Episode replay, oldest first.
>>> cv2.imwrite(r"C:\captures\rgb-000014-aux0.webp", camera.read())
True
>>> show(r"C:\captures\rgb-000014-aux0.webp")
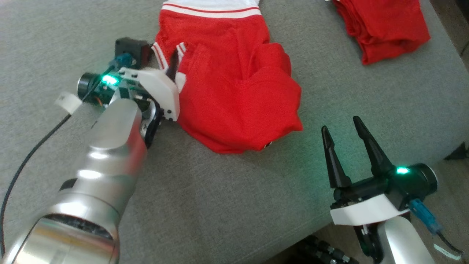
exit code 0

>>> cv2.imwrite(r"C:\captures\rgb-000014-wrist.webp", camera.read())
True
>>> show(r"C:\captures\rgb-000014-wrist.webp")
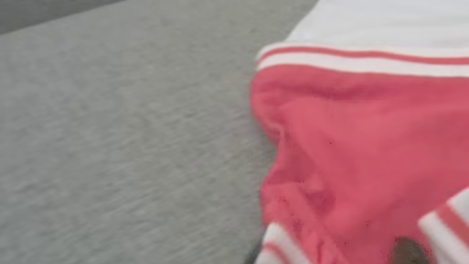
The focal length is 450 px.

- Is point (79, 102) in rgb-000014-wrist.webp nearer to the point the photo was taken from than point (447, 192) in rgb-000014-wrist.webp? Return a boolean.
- False
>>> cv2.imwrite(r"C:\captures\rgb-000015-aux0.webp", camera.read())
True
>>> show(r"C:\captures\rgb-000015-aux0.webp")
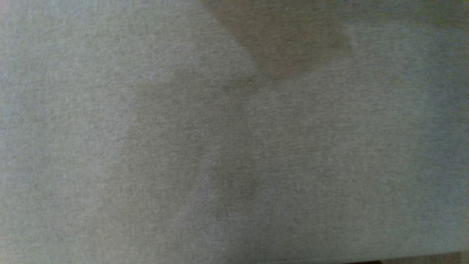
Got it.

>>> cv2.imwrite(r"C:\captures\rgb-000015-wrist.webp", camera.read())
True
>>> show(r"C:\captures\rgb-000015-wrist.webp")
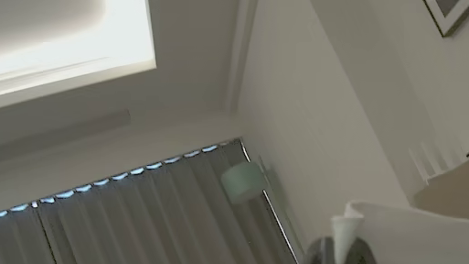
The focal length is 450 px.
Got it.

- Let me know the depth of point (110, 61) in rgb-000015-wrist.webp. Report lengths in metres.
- 2.867 m
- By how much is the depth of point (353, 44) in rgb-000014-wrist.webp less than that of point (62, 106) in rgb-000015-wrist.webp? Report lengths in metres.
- 2.821 m
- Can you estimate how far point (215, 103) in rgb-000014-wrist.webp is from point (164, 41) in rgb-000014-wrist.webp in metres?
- 0.037 m
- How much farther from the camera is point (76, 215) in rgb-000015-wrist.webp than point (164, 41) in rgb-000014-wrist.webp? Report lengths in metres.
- 3.157 m
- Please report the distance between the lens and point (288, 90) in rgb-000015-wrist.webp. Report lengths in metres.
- 2.459 m
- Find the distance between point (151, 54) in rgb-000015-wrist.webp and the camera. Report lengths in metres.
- 2.844 m
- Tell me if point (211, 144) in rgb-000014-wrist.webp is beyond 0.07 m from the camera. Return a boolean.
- True
